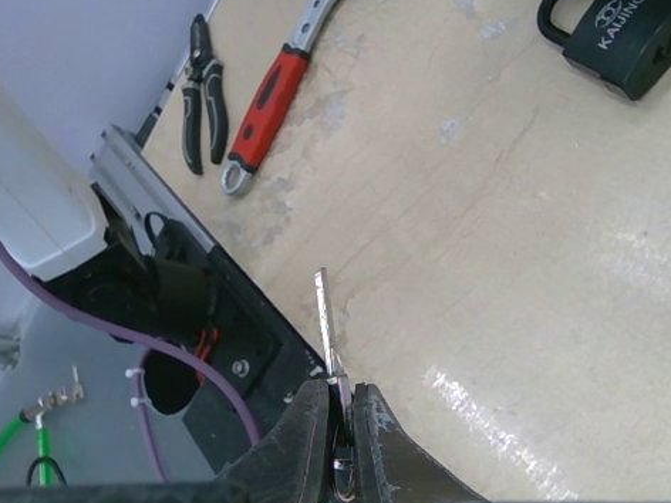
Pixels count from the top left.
Input: the camera and pixel 619,466 more than 160 mm apart? (yes/no)
Output: yes
Input: Which object has the greater depth, pixel 462,39 or pixel 515,348?
Output: pixel 462,39
Input: Please give distance of pixel 13,152 from pixel 619,466. Use mm.
Output: about 357 mm
Input: What is the distance between the camera and pixel 631,166? Use mm.
Output: about 328 mm
Input: Find the real distance, not the image one, between pixel 592,43 and pixel 462,39. Use mm.
Output: about 108 mm
Input: Range to pixel 13,152? Use mm.
Output: about 343 mm
Input: What's the distance to pixel 13,213 from the camera position? Use mm.
Output: about 362 mm
Input: How far from the camera would you say pixel 592,43 is? Use mm.
Output: about 332 mm
